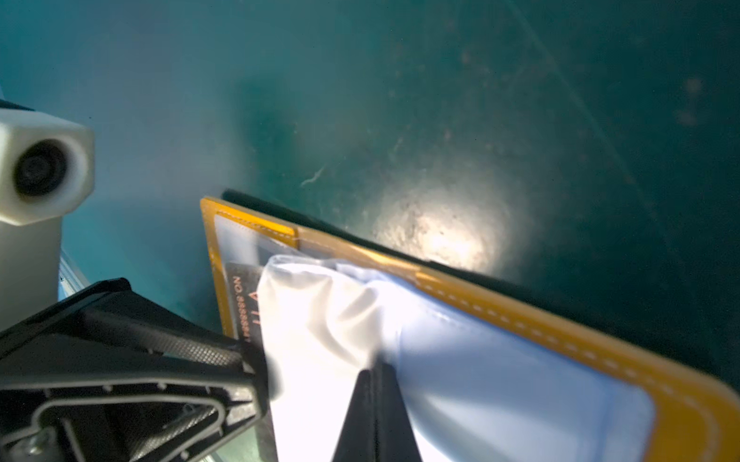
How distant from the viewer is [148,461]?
11.6 centimetres

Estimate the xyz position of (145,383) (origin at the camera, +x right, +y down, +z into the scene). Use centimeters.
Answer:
(-7.6, 4.8, 11.2)

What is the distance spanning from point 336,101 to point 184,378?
97 mm

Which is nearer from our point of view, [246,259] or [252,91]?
[252,91]

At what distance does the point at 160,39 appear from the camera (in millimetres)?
126

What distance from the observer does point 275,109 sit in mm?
98

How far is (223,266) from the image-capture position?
136 mm

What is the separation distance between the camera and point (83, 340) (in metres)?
0.11

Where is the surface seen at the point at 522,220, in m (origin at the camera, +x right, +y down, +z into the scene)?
(0.031, -0.002, 0.065)

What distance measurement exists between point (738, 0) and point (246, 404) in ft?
0.49

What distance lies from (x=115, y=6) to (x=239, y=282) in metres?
0.14

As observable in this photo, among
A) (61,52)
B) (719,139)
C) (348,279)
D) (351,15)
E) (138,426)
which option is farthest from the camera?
(61,52)

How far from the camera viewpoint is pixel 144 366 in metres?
0.11

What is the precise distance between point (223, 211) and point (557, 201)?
0.378 ft

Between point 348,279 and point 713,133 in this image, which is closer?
point 713,133

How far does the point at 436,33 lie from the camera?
0.205ft

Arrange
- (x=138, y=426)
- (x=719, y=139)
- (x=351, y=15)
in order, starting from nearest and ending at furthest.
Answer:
(x=719, y=139) < (x=351, y=15) < (x=138, y=426)

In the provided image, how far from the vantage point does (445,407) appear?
89 millimetres

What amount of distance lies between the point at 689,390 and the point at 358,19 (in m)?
0.09

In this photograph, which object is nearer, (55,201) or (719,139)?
(719,139)

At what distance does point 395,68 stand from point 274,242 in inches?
2.74

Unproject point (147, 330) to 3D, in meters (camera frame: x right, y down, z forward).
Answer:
(-0.084, 0.034, 0.123)

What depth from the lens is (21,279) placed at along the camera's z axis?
0.396ft
